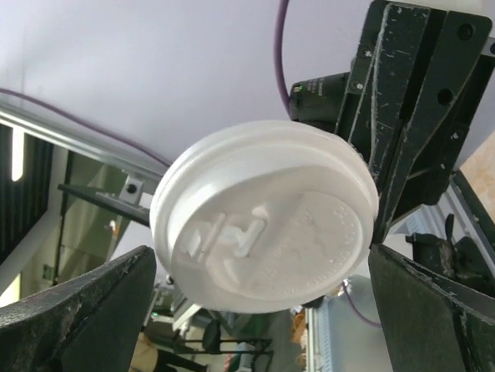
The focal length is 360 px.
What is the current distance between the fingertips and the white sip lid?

1.4 inches

